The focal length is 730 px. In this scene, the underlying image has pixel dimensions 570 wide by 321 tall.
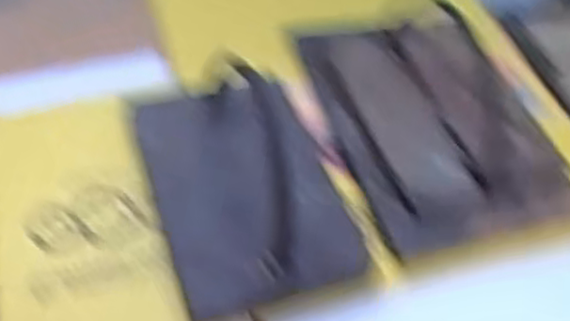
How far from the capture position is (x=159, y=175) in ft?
2.102

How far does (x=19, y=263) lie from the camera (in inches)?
23.18

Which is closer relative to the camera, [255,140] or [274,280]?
[274,280]

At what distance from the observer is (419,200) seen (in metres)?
0.641

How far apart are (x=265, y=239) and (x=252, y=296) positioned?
0.050 metres

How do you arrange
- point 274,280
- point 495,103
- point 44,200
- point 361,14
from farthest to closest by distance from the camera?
point 361,14 > point 495,103 > point 44,200 > point 274,280

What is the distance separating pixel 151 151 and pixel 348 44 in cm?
22.8

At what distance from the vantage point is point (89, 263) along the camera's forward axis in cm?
59.5

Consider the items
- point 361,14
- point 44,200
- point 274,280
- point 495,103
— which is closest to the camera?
point 274,280

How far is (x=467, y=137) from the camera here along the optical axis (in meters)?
0.739

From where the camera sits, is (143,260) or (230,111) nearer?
(143,260)

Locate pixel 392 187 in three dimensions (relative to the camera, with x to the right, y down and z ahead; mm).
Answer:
(96, 24, 645)

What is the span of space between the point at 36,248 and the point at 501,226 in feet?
1.313

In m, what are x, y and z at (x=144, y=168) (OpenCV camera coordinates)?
(-0.124, 0.007, 0.644)

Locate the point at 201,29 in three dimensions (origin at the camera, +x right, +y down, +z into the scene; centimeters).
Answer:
(-11.6, -18.3, 101.9)

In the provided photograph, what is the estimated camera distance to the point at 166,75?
75.5 cm

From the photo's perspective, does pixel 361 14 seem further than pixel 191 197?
Yes

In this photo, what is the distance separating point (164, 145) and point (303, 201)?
14.1 centimetres

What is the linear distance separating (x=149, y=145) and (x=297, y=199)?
0.146m

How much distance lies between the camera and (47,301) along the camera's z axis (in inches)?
22.63

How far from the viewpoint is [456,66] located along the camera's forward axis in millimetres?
709

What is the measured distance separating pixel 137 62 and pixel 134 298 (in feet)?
0.967

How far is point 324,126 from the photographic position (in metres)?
0.716
